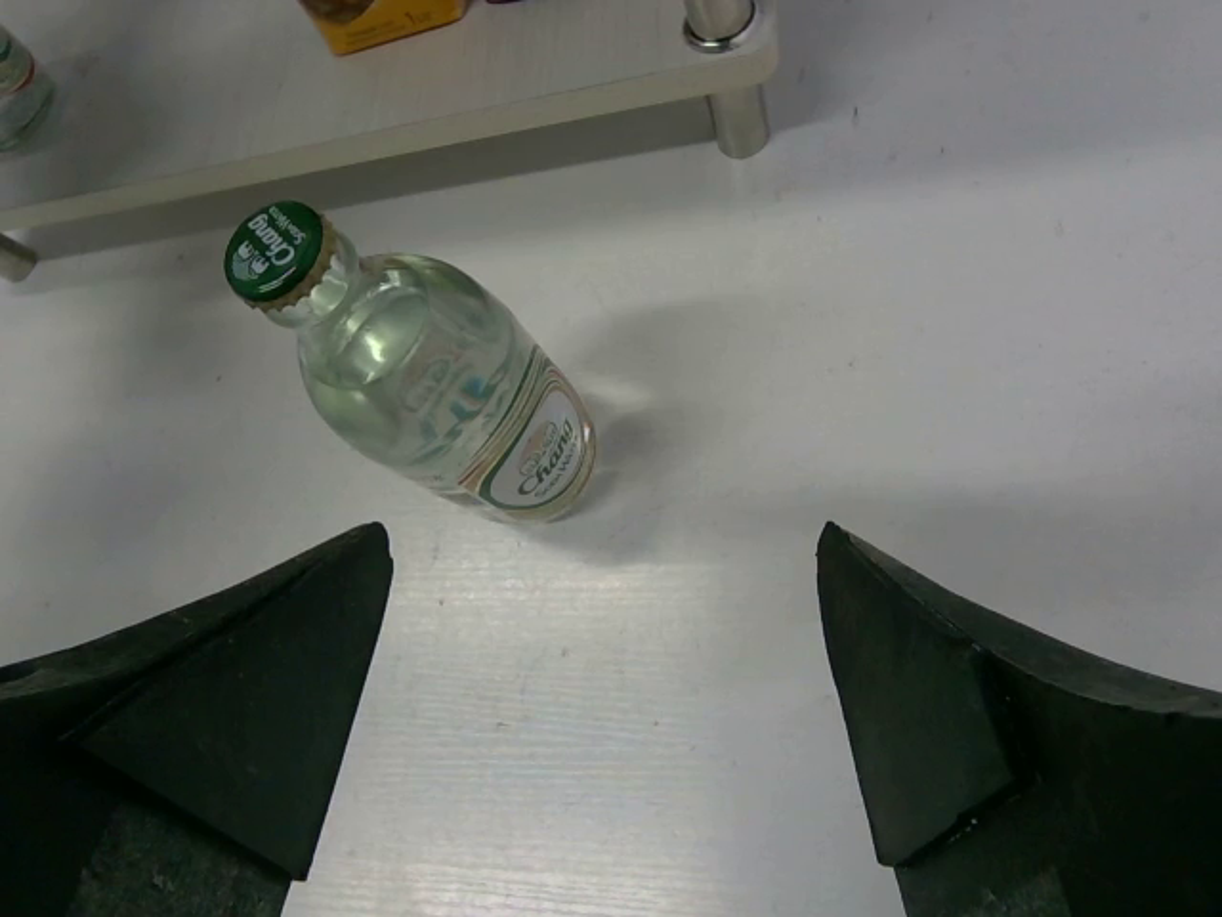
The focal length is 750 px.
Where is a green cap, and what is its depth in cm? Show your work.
Location: (273, 253)
Edge pixels: (240, 297), (313, 212)
Size in pixels = √((313 - 240)² + (297 - 212)²) = 112 px
Real size ≈ 2.6 cm
Distance from the camera = focal length × real size / size in pixels = 750 × 2.6 / 112 = 17.4 cm
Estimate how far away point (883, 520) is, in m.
0.280
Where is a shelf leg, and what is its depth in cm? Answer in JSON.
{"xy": [20, 258], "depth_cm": 46.2}
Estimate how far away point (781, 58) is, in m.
0.358
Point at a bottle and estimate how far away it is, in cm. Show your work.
Location: (422, 371)
Edge pixels: (361, 451), (456, 270)
Size in pixels = √((456 - 361)² + (451 - 270)²) = 204 px
Real size ≈ 5.9 cm
Distance from the camera = focal length × real size / size in pixels = 750 × 5.9 / 204 = 21.7 cm
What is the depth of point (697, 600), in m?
0.290
